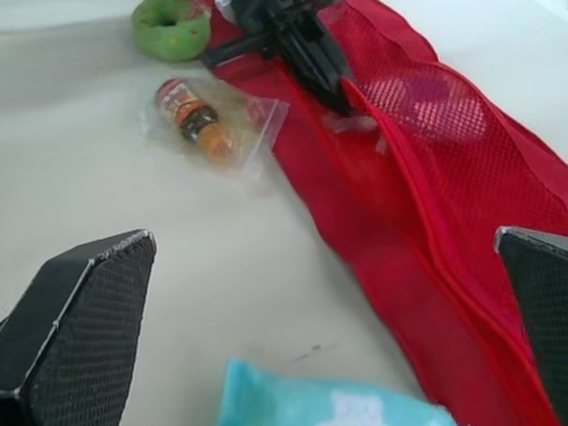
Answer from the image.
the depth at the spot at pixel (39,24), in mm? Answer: 385 millimeters
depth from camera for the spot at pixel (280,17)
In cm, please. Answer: 32.3 centimeters
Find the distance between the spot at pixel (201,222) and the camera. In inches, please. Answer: 11.2 inches
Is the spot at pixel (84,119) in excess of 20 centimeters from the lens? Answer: Yes
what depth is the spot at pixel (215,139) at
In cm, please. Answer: 31.5 centimeters
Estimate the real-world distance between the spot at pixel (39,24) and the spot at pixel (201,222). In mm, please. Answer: 227 millimeters
